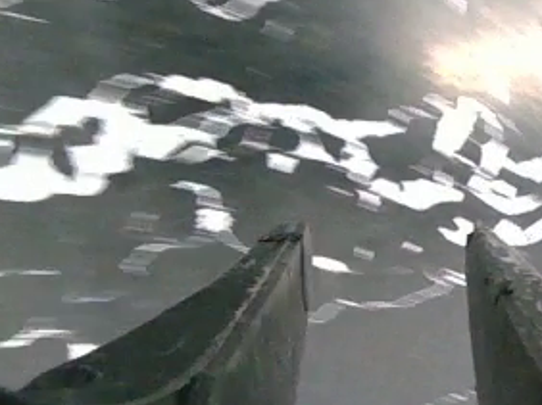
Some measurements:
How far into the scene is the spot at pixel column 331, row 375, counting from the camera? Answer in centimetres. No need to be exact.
About 24 cm
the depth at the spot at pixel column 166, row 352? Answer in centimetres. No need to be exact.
About 9 cm
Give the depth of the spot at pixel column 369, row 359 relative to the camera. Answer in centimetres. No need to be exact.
About 24 cm
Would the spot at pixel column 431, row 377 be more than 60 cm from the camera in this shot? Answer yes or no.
No
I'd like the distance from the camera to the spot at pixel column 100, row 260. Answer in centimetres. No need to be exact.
About 22 cm
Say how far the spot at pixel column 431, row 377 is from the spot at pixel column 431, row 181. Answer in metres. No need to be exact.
About 0.07 m
